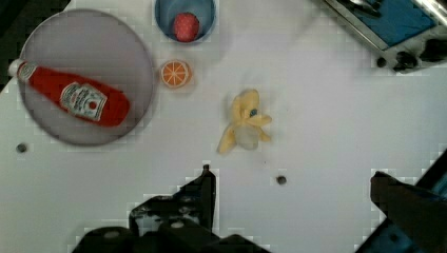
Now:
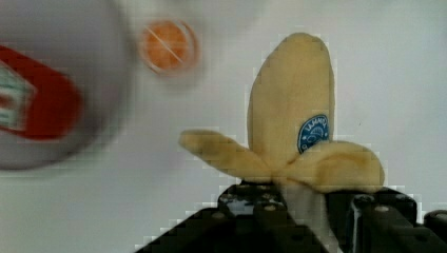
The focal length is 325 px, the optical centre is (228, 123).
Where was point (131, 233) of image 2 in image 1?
hidden
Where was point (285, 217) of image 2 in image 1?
on the gripper
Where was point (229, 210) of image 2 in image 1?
on the gripper
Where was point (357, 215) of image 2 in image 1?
on the gripper
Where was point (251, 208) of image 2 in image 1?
on the gripper
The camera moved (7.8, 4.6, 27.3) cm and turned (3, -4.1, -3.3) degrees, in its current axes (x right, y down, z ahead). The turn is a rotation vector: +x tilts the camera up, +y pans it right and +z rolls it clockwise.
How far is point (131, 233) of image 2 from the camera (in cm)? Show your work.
Same point in image 1: hidden, so can't triangulate
Depth by eye ≈ 33.9 cm
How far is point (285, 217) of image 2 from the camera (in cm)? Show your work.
Same point in image 1: it moves with the camera, so can't triangulate
Depth by eye ≈ 10.7 cm
